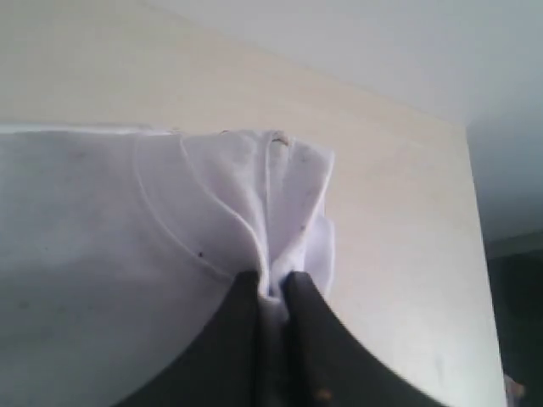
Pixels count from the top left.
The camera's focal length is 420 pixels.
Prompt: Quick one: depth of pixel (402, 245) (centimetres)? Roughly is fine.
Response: 43 cm

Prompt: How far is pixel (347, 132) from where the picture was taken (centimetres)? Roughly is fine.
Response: 45 cm

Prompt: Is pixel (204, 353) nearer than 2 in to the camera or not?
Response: no

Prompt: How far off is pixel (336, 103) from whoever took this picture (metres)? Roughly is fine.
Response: 0.45 m

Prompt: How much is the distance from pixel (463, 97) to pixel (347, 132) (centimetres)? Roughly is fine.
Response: 14 cm

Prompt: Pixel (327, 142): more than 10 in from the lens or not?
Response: yes

